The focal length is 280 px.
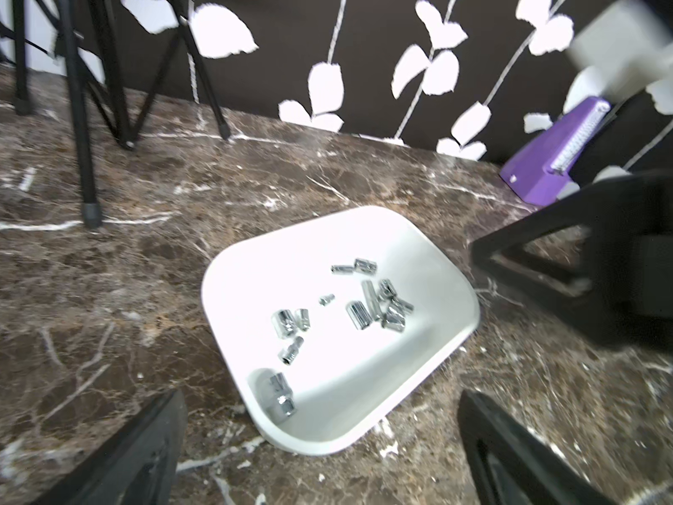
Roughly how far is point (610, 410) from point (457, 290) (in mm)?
228

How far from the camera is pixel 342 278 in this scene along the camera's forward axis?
1.094 ft

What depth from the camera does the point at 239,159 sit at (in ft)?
1.420

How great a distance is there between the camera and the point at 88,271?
0.254 metres

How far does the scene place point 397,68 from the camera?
1.791ft

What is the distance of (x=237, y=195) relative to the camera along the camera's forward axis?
380mm

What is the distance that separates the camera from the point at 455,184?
1.959ft

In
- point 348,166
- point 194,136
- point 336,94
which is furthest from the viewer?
point 336,94

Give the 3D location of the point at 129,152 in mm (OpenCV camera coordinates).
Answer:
(-281, -127, 369)

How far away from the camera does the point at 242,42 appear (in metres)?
0.468

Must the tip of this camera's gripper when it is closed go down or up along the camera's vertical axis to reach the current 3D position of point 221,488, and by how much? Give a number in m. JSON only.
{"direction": "down", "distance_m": 0.101}

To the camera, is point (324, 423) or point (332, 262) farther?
point (332, 262)

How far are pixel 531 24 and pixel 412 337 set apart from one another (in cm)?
59.9

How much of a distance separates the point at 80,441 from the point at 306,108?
562mm

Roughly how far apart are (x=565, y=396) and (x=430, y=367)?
226mm

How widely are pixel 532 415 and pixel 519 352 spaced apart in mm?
68

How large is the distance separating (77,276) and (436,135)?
0.689 metres

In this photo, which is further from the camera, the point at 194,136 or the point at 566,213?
the point at 194,136

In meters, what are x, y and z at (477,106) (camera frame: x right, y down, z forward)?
(0.312, -0.305, 0.634)

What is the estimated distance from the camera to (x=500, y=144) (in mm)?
719

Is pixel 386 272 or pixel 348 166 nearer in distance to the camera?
pixel 386 272

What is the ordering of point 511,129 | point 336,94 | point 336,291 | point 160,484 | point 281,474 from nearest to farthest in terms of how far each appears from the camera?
point 160,484 → point 281,474 → point 336,291 → point 336,94 → point 511,129

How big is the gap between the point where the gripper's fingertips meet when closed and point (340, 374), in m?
0.177

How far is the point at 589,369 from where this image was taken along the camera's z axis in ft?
1.212

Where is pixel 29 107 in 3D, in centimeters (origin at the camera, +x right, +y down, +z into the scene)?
(-40.3, -17.9, 34.9)

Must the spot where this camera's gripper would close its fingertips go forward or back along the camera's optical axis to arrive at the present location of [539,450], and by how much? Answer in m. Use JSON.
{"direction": "back", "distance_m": 0.026}

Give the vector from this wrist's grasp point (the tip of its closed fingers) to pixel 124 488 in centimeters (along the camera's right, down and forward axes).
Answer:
(-4.7, 0.5, -2.9)
